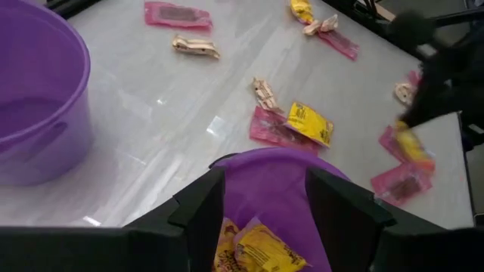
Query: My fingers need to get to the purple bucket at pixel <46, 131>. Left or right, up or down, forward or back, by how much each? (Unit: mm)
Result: Left by 146 mm, up by 3 mm and forward by 61 mm
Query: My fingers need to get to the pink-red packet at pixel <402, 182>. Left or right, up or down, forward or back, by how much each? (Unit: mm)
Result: Right by 254 mm, down by 153 mm and forward by 262 mm
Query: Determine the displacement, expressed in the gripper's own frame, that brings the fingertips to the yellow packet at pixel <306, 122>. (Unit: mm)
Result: Right by 88 mm, down by 52 mm and forward by 277 mm
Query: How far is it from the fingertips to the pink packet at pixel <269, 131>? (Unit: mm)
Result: Around 259 mm
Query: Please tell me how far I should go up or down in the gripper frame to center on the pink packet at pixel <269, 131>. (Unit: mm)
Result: Down by 60 mm
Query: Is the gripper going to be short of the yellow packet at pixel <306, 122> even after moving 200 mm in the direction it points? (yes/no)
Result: Yes
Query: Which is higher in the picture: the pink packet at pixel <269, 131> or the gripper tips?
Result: The pink packet at pixel <269, 131>
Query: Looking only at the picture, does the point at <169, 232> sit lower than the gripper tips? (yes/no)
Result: Yes
